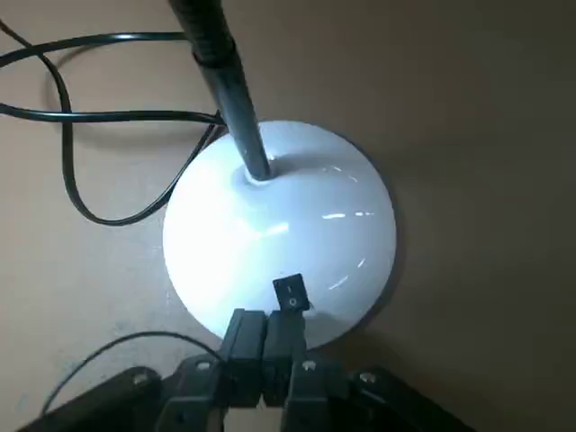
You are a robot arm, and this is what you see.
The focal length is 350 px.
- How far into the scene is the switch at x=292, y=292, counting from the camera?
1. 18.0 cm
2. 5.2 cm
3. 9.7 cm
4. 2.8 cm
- 1
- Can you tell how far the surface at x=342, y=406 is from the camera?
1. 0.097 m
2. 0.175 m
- 1
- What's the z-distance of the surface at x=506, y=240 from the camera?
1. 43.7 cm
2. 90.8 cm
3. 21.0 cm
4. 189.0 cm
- 3
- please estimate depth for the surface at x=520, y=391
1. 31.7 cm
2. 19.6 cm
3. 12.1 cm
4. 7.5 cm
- 2
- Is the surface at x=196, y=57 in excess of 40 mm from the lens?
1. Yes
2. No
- 1
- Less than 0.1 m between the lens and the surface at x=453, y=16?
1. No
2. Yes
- 1
